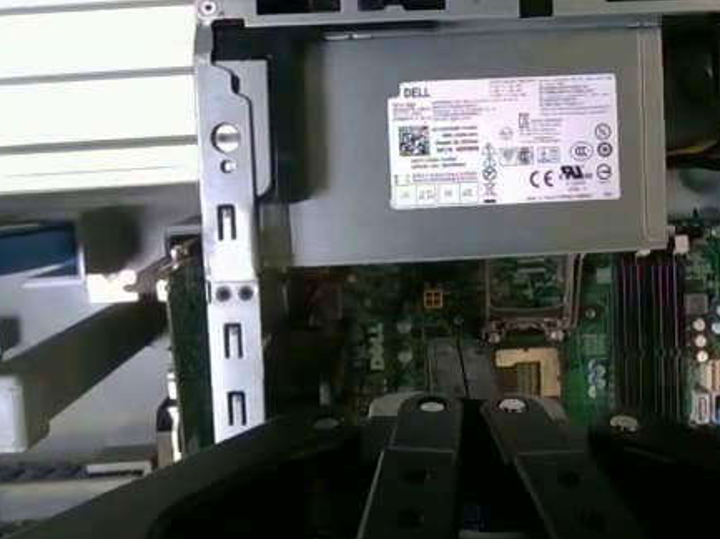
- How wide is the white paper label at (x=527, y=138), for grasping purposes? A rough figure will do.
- 42 mm
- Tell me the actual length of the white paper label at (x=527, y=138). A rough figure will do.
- 77 mm
